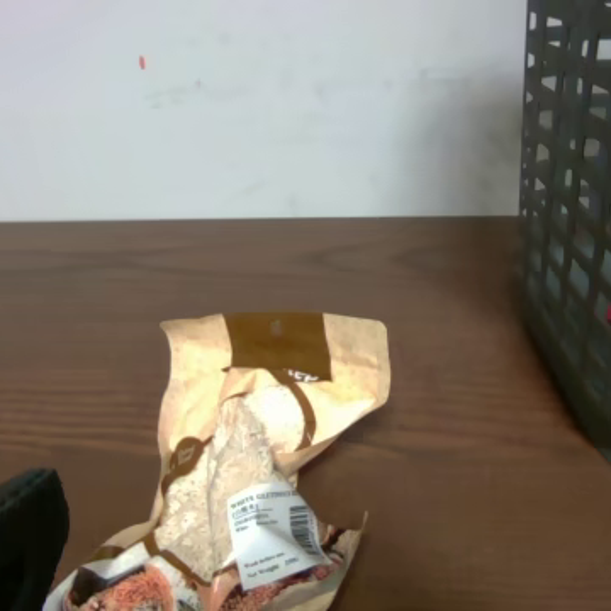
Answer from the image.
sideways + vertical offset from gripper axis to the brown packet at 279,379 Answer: 2.8 centimeters left / 11.3 centimeters down
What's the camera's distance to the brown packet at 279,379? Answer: 33.1 centimeters
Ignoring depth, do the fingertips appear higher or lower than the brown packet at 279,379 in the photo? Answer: lower
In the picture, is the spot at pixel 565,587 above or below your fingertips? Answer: below
